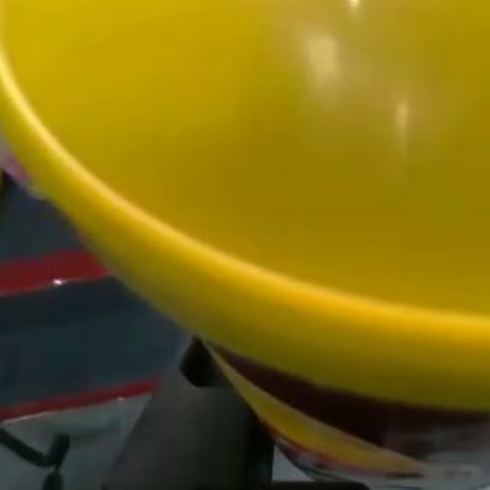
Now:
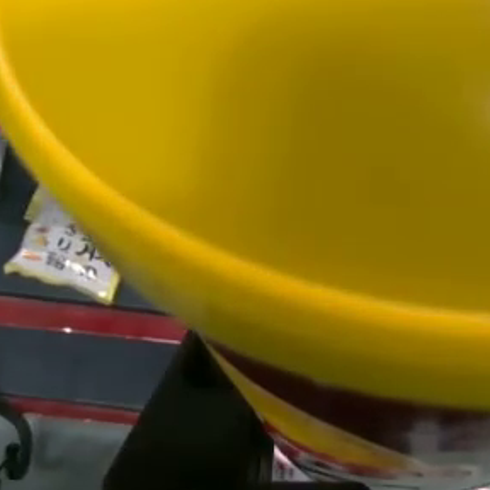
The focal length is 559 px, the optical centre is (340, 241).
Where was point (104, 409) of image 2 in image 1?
[67, 394]
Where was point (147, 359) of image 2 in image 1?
[96, 332]
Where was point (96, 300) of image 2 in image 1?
out of view
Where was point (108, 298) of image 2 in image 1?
out of view
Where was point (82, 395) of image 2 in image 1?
[40, 388]
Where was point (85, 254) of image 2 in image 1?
out of view
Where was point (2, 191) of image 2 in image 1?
out of view
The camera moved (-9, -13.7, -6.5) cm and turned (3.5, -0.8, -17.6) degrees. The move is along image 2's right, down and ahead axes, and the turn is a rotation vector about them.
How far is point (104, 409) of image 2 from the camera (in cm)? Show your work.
Same point in image 1: (67, 394)
Lens distortion: small
Corrected for the turn = (67, 394) rotated by (-3.5, 0.8, 17.6) degrees = (34, 340)
Parallax in x = 34 - 104 = -70 px
Pixels from centre = 34 - 340 = -306 px
Depth = (focal length * move right - pixels from centre * move ahead) / parallax = (559 * (-9) - (-306) * (-6.5)) / (-70) = (-5031 - 1989) / (-70) = -7020 / (-70) = 100.3 cm
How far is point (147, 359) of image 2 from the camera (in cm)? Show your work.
Same point in image 1: (96, 332)
Lens distortion: small
Corrected for the turn = (96, 332) rotated by (-3.5, 0.8, 17.6) degrees = (82, 289)
Parallax in y = 289 - 359 = -70 px
Pixels from centre = 289 - 241 = 48 px
Depth = (focal length * move down - pixels from centre * move ahead) / parallax = (559 * (-13.7) - 48 * (-6.5)) / (-70) = (-7658.3 - (-312)) / (-70) = -7346.3 / (-70) = 104.9 cm
